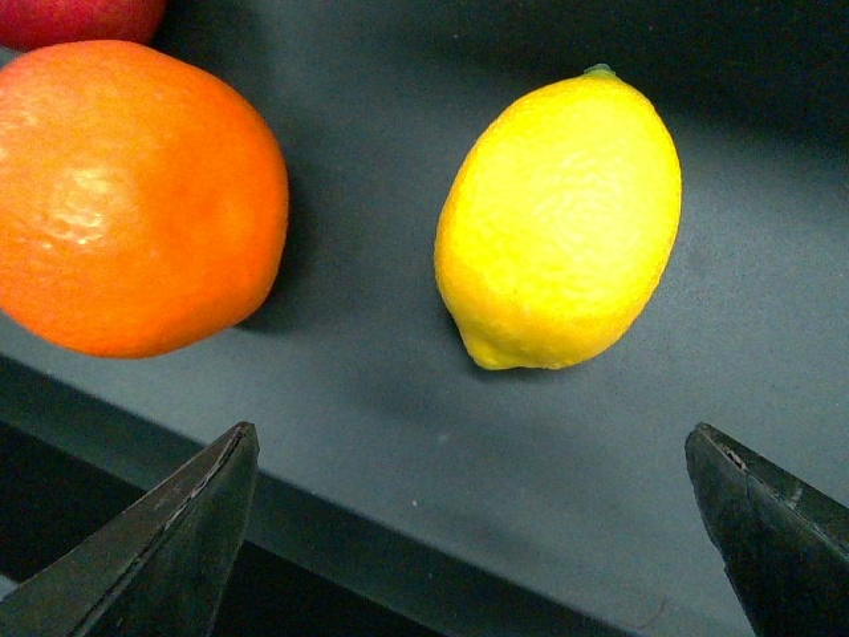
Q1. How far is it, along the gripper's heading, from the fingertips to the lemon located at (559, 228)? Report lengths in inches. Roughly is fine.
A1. 2in

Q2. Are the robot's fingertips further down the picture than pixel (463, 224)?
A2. Yes

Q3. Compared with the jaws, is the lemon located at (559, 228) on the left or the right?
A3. Right

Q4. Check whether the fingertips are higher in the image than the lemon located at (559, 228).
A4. No

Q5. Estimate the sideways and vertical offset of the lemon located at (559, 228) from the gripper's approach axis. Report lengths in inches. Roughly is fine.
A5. Right 1in, then up 1in

